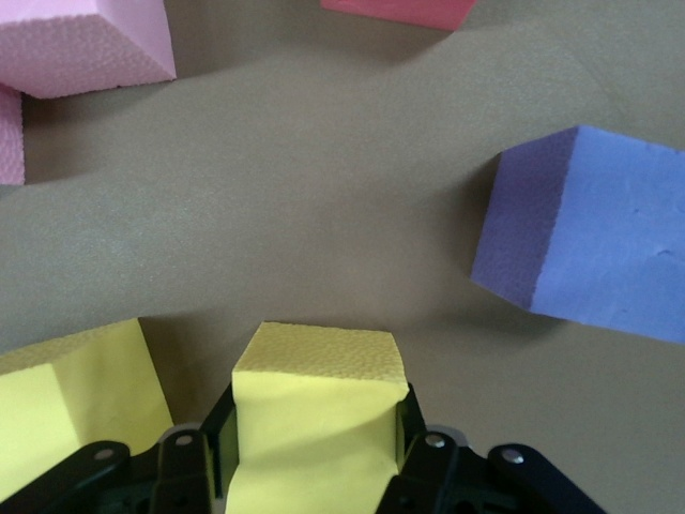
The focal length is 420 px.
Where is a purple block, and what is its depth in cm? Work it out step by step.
Position in the image: (581, 245)
Endpoints: (575, 320), (616, 134)
Size in pixels = √((616 − 575)² + (320 − 134)²) = 190 px
Actual size ≈ 5.9 cm
Depth = focal length × actual size ÷ size in pixels = 420 × 5.9 ÷ 190 = 13.0 cm
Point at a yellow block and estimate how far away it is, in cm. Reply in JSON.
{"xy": [317, 391], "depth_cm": 13.9}
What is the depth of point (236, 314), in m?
0.192
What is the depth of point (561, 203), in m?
0.128
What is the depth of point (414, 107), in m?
0.182
